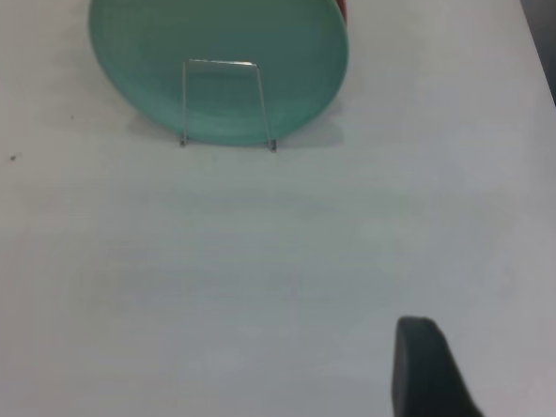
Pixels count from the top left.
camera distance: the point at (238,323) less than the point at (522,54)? Yes
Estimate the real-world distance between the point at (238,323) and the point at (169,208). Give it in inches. 4.8 inches
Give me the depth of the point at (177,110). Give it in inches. 20.7 inches
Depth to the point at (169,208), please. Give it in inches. 19.6 inches
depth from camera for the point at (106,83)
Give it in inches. 22.6 inches
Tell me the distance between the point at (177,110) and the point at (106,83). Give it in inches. 3.9 inches
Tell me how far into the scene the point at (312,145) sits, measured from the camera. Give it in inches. 21.3 inches
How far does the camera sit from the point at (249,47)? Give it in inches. 19.7 inches
